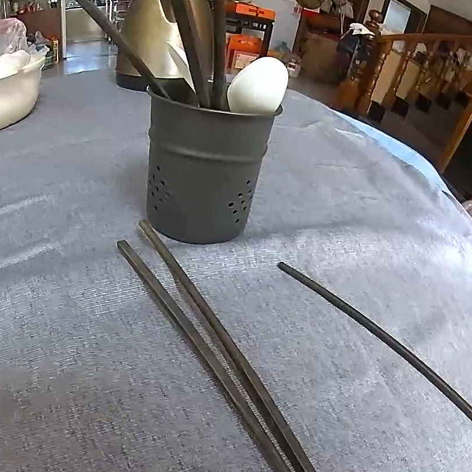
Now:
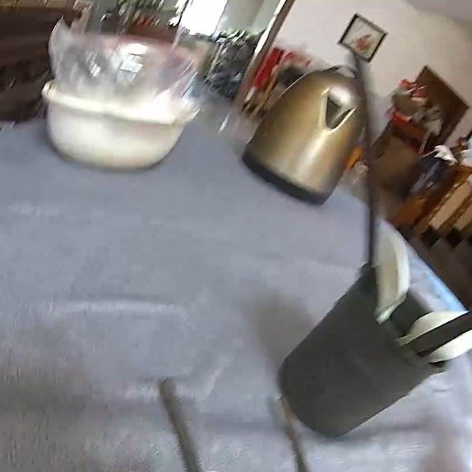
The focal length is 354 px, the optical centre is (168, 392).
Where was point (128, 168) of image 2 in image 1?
[3, 126]
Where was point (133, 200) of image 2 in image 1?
[7, 144]
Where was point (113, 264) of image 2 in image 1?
out of view
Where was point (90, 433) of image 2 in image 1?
out of view
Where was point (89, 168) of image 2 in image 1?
out of view
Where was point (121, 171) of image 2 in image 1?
out of view
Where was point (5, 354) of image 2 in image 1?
out of view
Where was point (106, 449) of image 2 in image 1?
out of view
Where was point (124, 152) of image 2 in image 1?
out of view
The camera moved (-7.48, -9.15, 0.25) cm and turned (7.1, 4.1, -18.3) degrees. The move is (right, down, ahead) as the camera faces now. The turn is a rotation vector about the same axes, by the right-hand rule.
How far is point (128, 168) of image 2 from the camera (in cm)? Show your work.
Same point in image 1: (3, 126)
Lens distortion: too large to triangulate
Depth by eye ≈ 33.8 cm
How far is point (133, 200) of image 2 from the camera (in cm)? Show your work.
Same point in image 1: (7, 144)
Lens distortion: too large to triangulate
Depth by eye ≈ 30.9 cm
